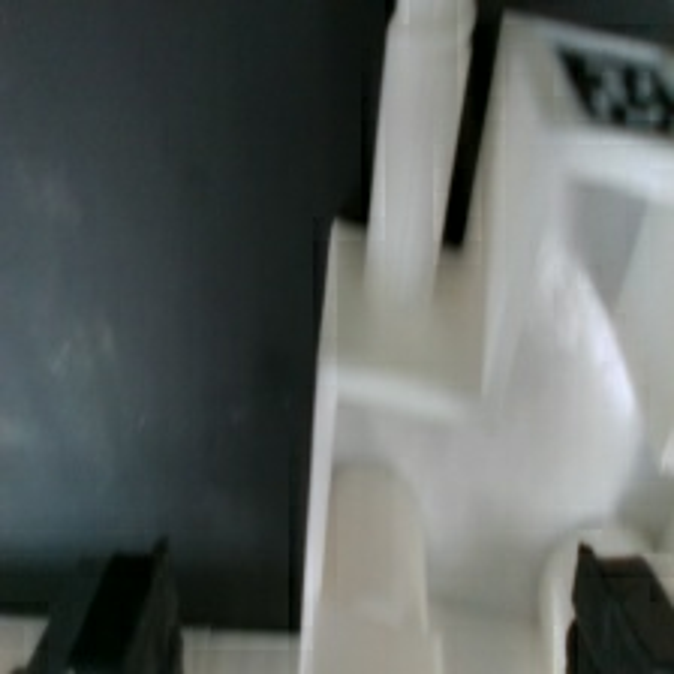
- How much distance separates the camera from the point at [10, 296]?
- 0.129 metres
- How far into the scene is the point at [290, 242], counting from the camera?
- 0.118 metres
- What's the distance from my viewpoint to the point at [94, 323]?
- 0.130 metres
